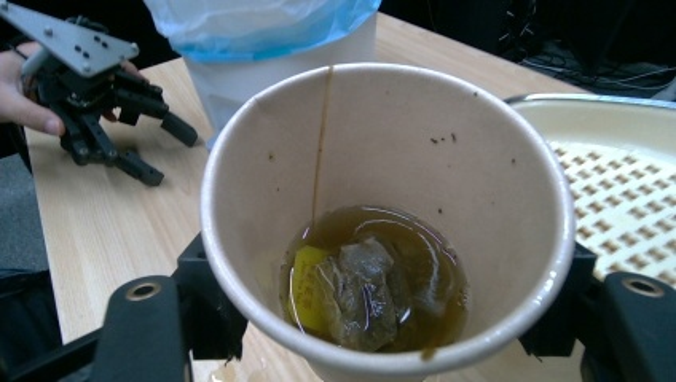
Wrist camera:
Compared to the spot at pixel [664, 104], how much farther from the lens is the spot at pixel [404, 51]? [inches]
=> Roughly 13.9 inches farther from the camera.
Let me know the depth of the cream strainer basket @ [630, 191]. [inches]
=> The camera is 7.1 inches from the cream strainer basket @ [630, 191].
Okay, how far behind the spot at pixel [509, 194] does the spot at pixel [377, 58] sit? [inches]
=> 18.1 inches, approximately.
